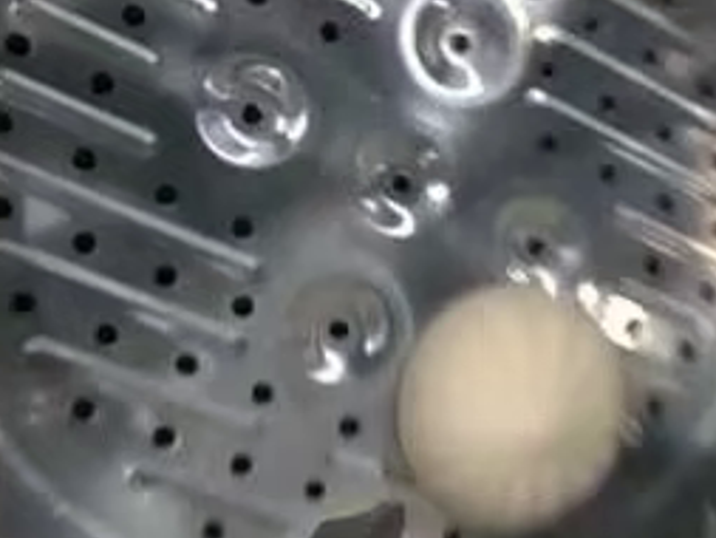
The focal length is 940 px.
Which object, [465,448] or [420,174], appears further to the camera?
[420,174]

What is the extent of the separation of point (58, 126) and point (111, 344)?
0.219ft

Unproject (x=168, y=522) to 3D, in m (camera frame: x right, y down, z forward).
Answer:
(-0.057, 0.079, 0.305)

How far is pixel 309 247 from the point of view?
31.1cm

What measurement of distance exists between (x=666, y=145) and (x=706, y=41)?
0.041 meters

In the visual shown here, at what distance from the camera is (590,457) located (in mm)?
272

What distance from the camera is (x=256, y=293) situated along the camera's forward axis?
0.309 meters

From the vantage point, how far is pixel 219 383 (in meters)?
0.308

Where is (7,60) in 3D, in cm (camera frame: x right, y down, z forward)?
(-10.0, -6.0, 30.2)

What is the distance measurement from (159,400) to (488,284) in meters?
0.111

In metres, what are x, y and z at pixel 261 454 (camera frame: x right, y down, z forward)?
(-0.029, 0.059, 0.309)

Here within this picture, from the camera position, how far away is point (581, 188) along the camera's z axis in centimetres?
32.1

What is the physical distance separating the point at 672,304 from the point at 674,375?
2.5 centimetres

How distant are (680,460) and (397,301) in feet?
0.357

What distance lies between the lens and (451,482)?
27.8cm

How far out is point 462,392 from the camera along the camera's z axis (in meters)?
0.277

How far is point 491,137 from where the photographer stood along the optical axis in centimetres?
31.8

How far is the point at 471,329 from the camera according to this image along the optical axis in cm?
28.1

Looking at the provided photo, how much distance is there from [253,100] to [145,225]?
5.1 cm

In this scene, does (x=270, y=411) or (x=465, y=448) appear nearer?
(x=465, y=448)

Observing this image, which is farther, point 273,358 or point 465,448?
point 273,358
